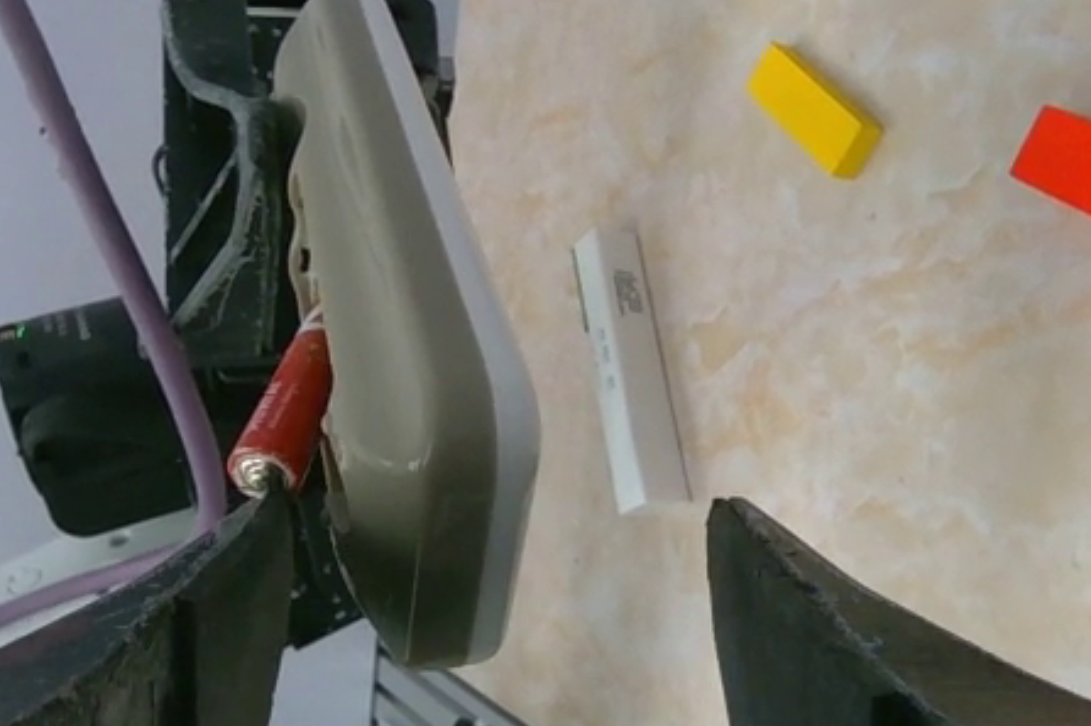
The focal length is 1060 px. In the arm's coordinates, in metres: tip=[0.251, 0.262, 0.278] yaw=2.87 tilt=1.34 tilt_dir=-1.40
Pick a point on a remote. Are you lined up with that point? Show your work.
Remote: at (404, 341)
Where the gripper would land if it went straight down: (498, 516)
Error right in the picture: about 0.020 m (as if seen from straight overhead; perspective puts the point's pixel left of the landing spot)
Error up in the picture: about 0.019 m
Picture right, in the arm's axes = (cos(yaw), sin(yaw)) = (cos(2.87), sin(2.87)) = (-0.963, 0.268)
Picture up, in the arm's axes = (-sin(yaw), cos(yaw)) = (-0.268, -0.963)
Move = error right * picture right + error up * picture up = 0.020 * (-0.963, 0.268) + 0.019 * (-0.268, -0.963) = (-0.024, -0.013) m
New position = tip + move = (0.251, 0.262) + (-0.024, -0.013) = (0.227, 0.249) m
Distance to move = sqrt((-0.024)^2 + (-0.013)^2) = 0.027 m
Lined up (within 0.02 m)? 0.027 >= 0.02, so no
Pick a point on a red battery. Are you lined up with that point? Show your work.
Red battery: at (282, 409)
Where the gripper would land if it went straight down: (498, 516)
Error right in the picture: about -0.011 m
Error up in the picture: about 0.014 m
Picture right, in the arm's axes = (cos(yaw), sin(yaw)) = (cos(2.87), sin(2.87)) = (-0.963, 0.268)
Picture up, in the arm's axes = (-sin(yaw), cos(yaw)) = (-0.268, -0.963)
Move = error right * picture right + error up * picture up = -0.011 * (-0.963, 0.268) + 0.014 * (-0.268, -0.963) = (0.007, -0.016) m
New position = tip + move = (0.251, 0.262) + (0.007, -0.016) = (0.258, 0.246) m
Distance to move = sqrt(0.007^2 + (-0.016)^2) = 0.017 m
Lined up (within 0.02 m)? 0.017 < 0.02, so yes
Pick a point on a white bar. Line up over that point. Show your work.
White bar: at (632, 367)
Where the gripper would land if it went straight down: (498, 516)
Error right in the picture: about -0.303 m (as if seen from straight overhead; perspective puts the point's pixel right of the landing spot)
Error up in the picture: about 0.103 m
Picture right, in the arm's axes = (cos(yaw), sin(yaw)) = (cos(2.87), sin(2.87)) = (-0.963, 0.268)
Picture up, in the arm's axes = (-sin(yaw), cos(yaw)) = (-0.268, -0.963)
Move = error right * picture right + error up * picture up = -0.303 * (-0.963, 0.268) + 0.103 * (-0.268, -0.963) = (0.264, -0.180) m
New position = tip + move = (0.251, 0.262) + (0.264, -0.180) = (0.515, 0.082) m
Distance to move = sqrt(0.264^2 + (-0.180)^2) = 0.320 m
Lined up already (within 0.02 m)? 0.320 >= 0.02, so no
